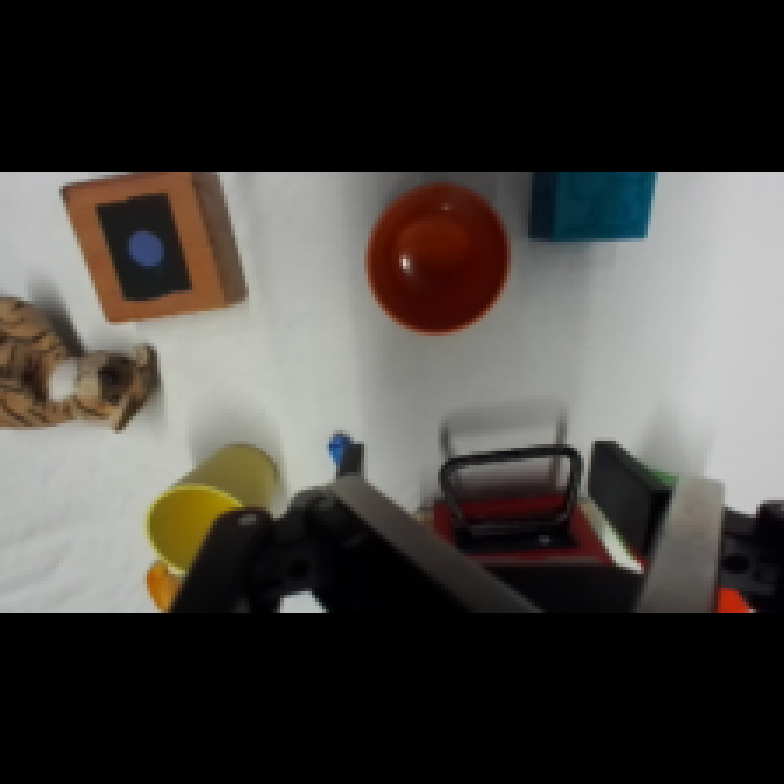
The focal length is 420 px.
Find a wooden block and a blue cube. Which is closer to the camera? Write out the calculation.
Wooden block: at (152, 243), depth ≈ 26.6 cm
Blue cube: at (568, 204), depth ≈ 24.0 cm
Compare the depths: 24.0 < 26.6
Closer: blue cube
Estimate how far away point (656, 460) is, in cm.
34.0
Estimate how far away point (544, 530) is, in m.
0.295
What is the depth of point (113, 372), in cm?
29.3
